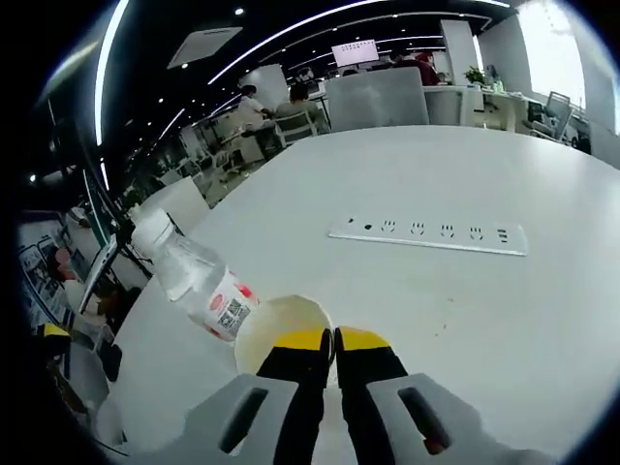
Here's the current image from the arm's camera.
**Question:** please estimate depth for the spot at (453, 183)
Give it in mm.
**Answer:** 334 millimetres

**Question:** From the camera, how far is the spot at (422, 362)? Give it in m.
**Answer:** 0.149 metres

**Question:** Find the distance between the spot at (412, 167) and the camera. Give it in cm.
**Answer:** 42.0 centimetres

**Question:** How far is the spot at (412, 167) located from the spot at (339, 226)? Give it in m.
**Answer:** 0.240 metres

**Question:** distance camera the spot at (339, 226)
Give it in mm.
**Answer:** 333 millimetres

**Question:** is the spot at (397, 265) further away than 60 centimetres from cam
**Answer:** no

